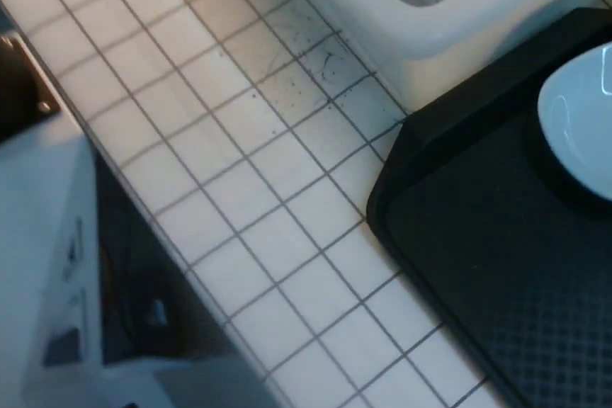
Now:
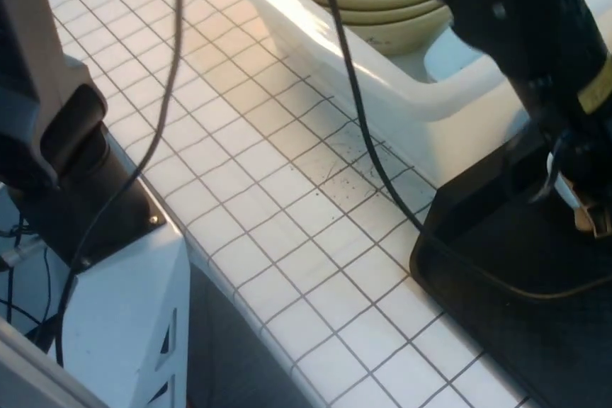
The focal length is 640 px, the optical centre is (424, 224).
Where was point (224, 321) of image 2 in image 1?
[140, 241]
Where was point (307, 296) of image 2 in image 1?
[242, 235]
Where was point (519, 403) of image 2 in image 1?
[479, 383]
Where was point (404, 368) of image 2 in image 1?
[355, 334]
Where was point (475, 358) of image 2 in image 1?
[434, 328]
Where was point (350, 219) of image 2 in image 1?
[295, 137]
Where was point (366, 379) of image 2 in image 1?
[312, 344]
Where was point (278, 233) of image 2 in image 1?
[205, 145]
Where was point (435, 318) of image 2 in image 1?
[392, 276]
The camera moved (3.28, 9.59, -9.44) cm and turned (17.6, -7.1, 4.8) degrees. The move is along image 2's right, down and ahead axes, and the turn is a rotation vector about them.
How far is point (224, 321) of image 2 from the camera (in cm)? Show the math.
Match in image 1: (140, 241)
Lens distortion: small
Without the rotation = (140, 241) rotated by (-17.6, 7.1, -4.8) degrees = (227, 462)
Parallax in y = 462 - 321 = 141 px
Pixels from centre = 462 - 224 = 238 px
Depth = (focal length · move down - pixels from centre · move ahead) / parallax = (640 · 9.59 - 238 · (-9.44)) / 141 = (6137.6 - (-2246.72)) / 141 = 8384.32 / 141 = 59.5 cm
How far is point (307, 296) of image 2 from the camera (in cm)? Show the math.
Match in image 1: (242, 235)
Lens distortion: small
Without the rotation = (242, 235) rotated by (-17.6, 7.1, -4.8) degrees = (328, 449)
Parallax in y = 449 - 296 = 153 px
Pixels from centre = 449 - 224 = 225 px
Depth = (focal length · move down - pixels from centre · move ahead) / parallax = (640 · 9.59 - 225 · (-9.44)) / 153 = (6137.6 - (-2124)) / 153 = 8261.6 / 153 = 54.0 cm
